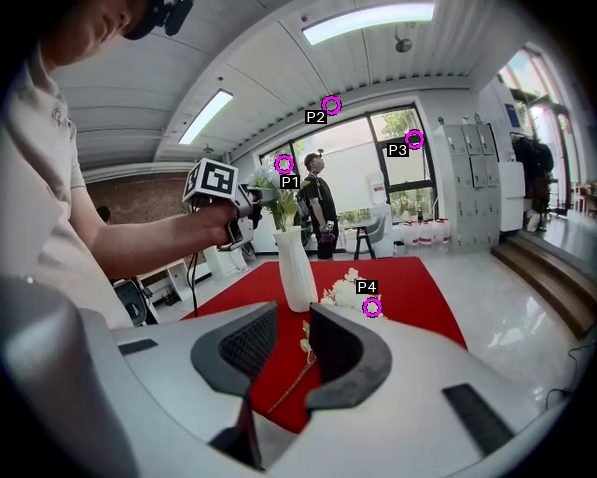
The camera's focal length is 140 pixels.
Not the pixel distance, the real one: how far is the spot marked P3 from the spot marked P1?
272.3 centimeters
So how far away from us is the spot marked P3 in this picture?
178.7 centimeters
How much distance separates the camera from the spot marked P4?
22.9 centimeters
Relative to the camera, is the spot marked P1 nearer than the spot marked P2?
No
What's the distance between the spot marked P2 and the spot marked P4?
301.2 centimeters
